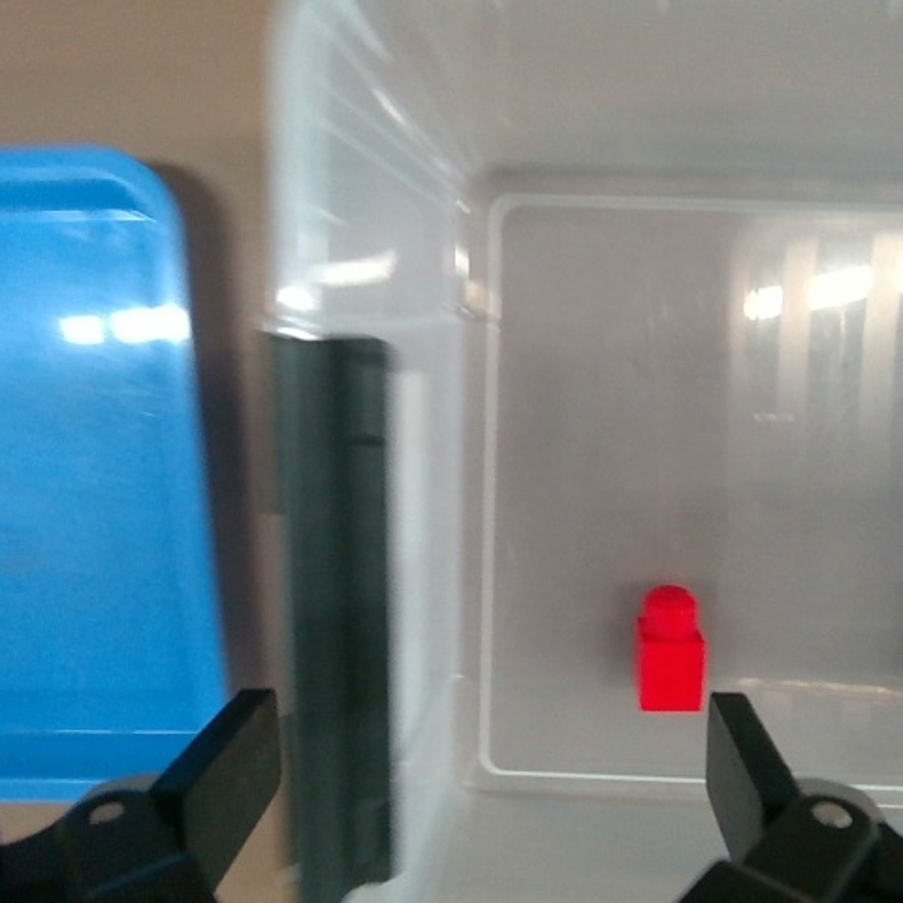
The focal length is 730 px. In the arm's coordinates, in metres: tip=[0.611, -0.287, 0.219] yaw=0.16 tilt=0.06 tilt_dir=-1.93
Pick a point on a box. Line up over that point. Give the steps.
Box: at (659, 245)
Spot straight below the gripper: (532, 518)
Gap right in the picture ≈ 0.066 m
Gap up in the picture ≈ 0.136 m
Picture right, in the arm's axes = (cos(yaw), sin(yaw)) = (cos(0.16), sin(0.16)) = (0.987, 0.159)
Picture up, in the arm's axes = (-sin(yaw), cos(yaw)) = (-0.159, 0.987)
Move = gap right * picture right + gap up * picture up = 0.066 * (0.987, 0.159) + 0.136 * (-0.159, 0.987) = (0.044, 0.145) m
New position = tip + move = (0.611, -0.287) + (0.044, 0.145) = (0.655, -0.142) m
Distance to move = sqrt(0.044^2 + 0.145^2) = 0.152 m
Lined up to begin with (within 0.02 m)? 0.152 >= 0.02, so no
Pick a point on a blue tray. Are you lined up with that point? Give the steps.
Blue tray: at (78, 644)
Spot straight below the gripper: (532, 518)
Gap right in the picture ≈ -0.255 m
Gap up in the picture ≈ -0.069 m
Picture right, in the arm's axes = (cos(yaw), sin(yaw)) = (cos(0.16), sin(0.16)) = (0.987, 0.159)
Picture up, in the arm's axes = (-sin(yaw), cos(yaw)) = (-0.159, 0.987)
Move = gap right * picture right + gap up * picture up = -0.255 * (0.987, 0.159) + (-0.069) * (-0.159, 0.987) = (-0.241, -0.109) m
New position = tip + move = (0.611, -0.287) + (-0.241, -0.109) = (0.370, -0.396) m
Distance to move = sqrt((-0.241)^2 + (-0.109)^2) = 0.265 m
Lined up (within 0.02 m)? 0.265 >= 0.02, so no
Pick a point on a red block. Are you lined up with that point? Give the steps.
Red block: at (672, 649)
Spot straight below the gripper: (532, 518)
Gap right in the picture ≈ 0.068 m
Gap up in the picture ≈ -0.057 m
Picture right, in the arm's axes = (cos(yaw), sin(yaw)) = (cos(0.16), sin(0.16)) = (0.987, 0.159)
Picture up, in the arm's axes = (-sin(yaw), cos(yaw)) = (-0.159, 0.987)
Move = gap right * picture right + gap up * picture up = 0.068 * (0.987, 0.159) + (-0.057) * (-0.159, 0.987) = (0.076, -0.045) m
New position = tip + move = (0.611, -0.287) + (0.076, -0.045) = (0.687, -0.332) m
Distance to move = sqrt(0.076^2 + (-0.045)^2) = 0.088 m
Lined up (within 0.02 m)? 0.088 >= 0.02, so no
